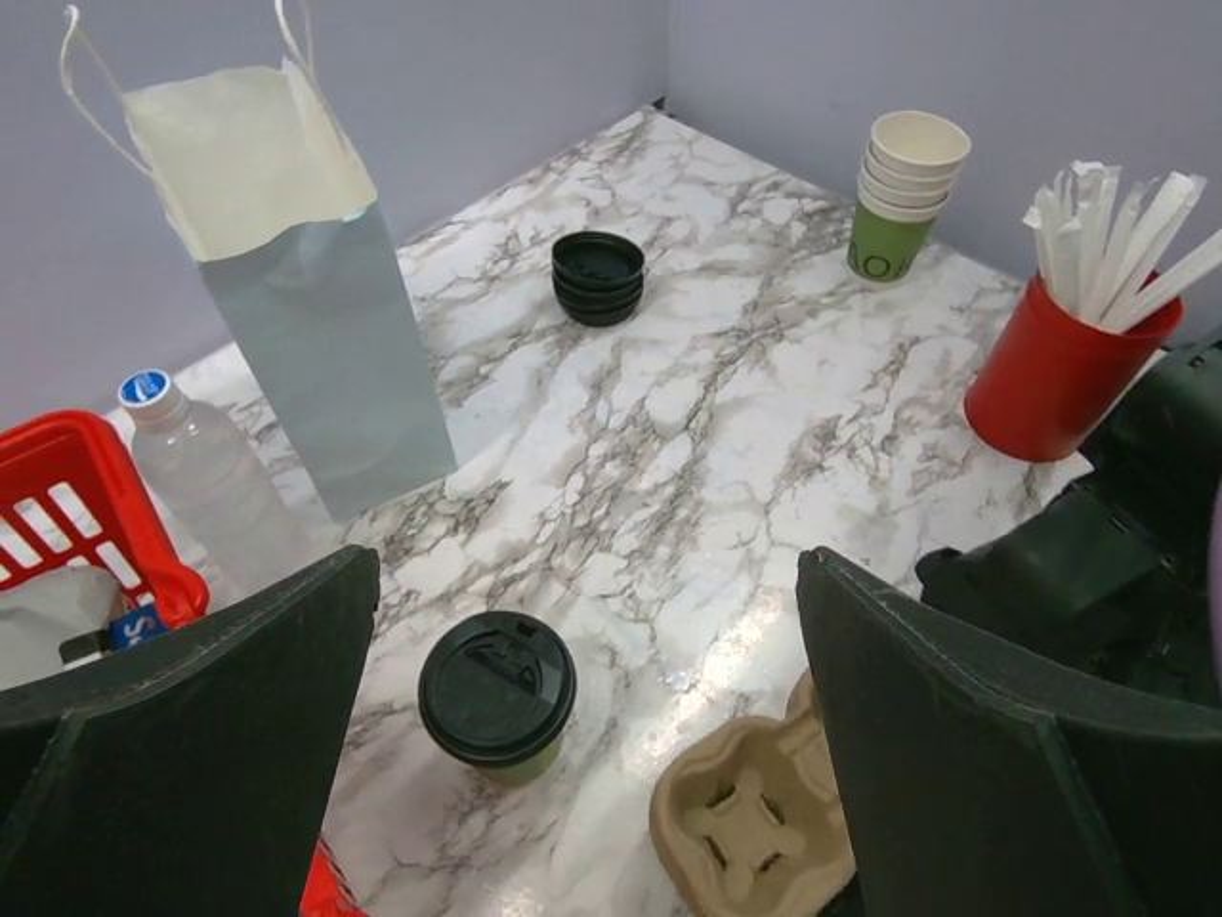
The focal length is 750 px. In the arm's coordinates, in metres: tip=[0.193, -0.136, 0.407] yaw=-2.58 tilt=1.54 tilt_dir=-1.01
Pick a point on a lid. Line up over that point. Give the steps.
Lid: pixel (499, 679)
Going straight down, the gripper lands at: (602, 893)
Offset right in the image ≈ -0.058 m
Offset up in the image ≈ 0.090 m
Image right, in the arm's axes = (cos(yaw), sin(yaw)) = (cos(-2.58), sin(-2.58)) = (-0.846, -0.533)
Image up, in the arm's axes = (-sin(yaw), cos(yaw)) = (0.533, -0.846)
Move = offset right × image right + offset up × image up = -0.058 × (-0.846, -0.533) + 0.090 × (0.533, -0.846) = (0.097, -0.045) m
New position = tip + move = (0.193, -0.136) + (0.097, -0.045) = (0.290, -0.181) m
Distance to move = √(0.097² + (-0.045)²) = 0.107 m
Lined up already (within 0.02 m)? 0.107 ≥ 0.02, so no
